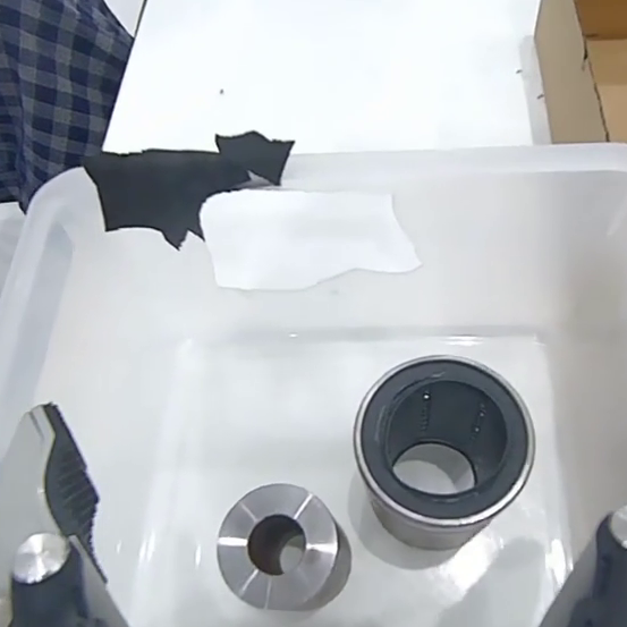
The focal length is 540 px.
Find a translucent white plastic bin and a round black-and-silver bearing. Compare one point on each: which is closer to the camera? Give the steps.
Translucent white plastic bin: at (560, 269), depth ≈ 20.1 cm
Round black-and-silver bearing: at (459, 406), depth ≈ 17.8 cm
Compare the depths: 17.8 < 20.1
Closer: round black-and-silver bearing
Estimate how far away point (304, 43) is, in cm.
33.9
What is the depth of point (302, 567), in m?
0.165
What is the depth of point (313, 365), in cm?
24.8
